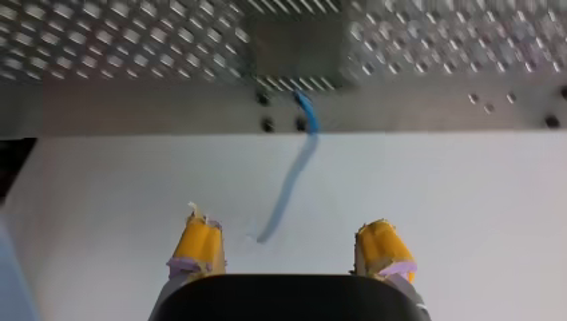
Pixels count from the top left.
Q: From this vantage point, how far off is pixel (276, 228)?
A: 75 cm
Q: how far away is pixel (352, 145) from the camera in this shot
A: 74 cm
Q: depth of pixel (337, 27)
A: 28 cm
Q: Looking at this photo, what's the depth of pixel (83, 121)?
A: 35 cm
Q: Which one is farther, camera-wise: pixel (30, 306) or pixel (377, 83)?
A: Pixel (30, 306)
